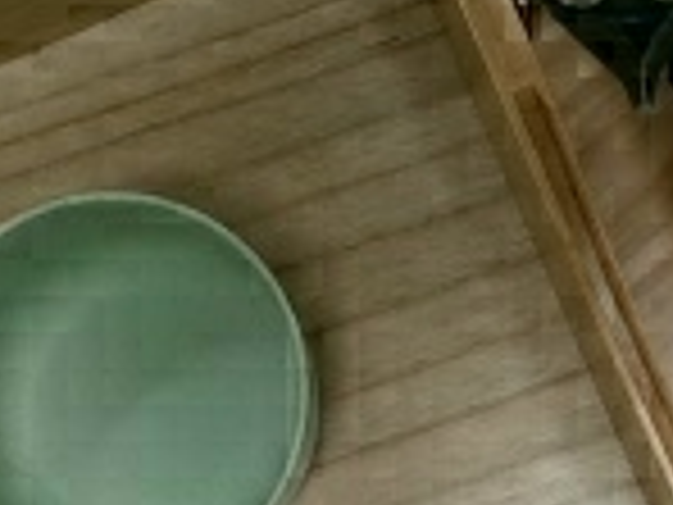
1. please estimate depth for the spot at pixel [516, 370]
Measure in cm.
roughly 42 cm
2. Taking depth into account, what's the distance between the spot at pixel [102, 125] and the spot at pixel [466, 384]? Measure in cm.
roughly 14 cm
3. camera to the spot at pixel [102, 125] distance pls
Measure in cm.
roughly 45 cm
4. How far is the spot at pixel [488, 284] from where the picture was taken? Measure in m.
roughly 0.43 m
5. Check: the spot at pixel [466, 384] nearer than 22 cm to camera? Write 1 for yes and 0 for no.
0
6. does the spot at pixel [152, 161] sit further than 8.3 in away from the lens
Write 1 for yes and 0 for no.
1
